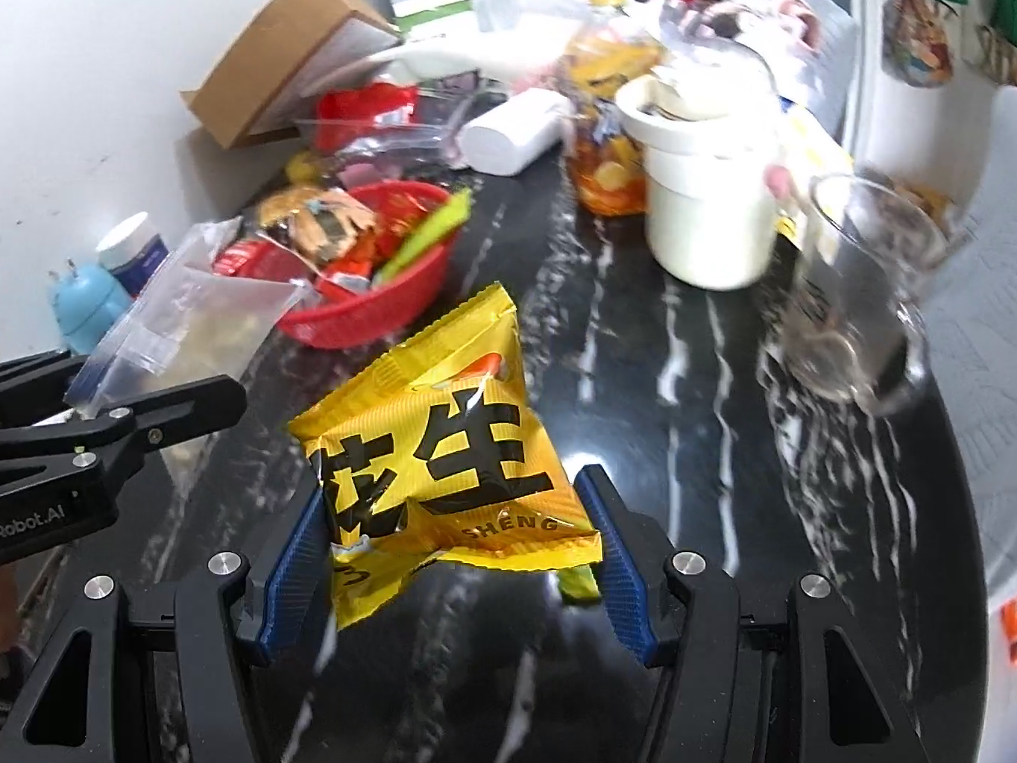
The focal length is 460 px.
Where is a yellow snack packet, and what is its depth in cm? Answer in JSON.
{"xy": [431, 455], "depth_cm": 10.2}
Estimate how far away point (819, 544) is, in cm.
15.7
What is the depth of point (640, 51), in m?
0.27
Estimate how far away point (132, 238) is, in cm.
39.3
